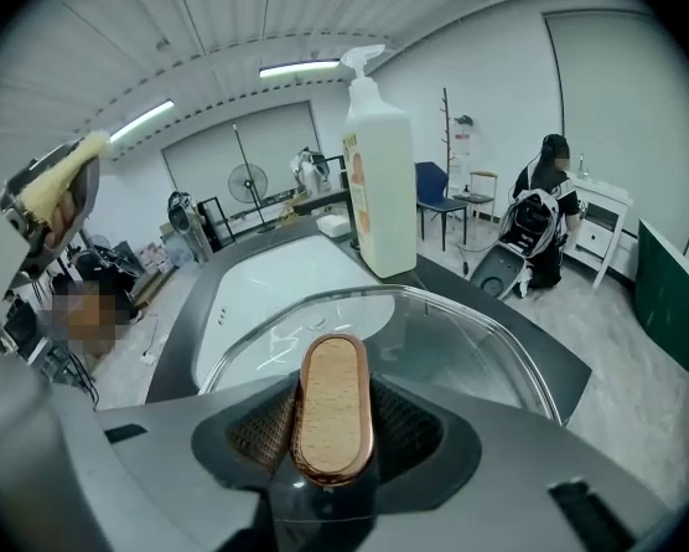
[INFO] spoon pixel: Not in this picture.
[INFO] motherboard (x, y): Not in this picture.
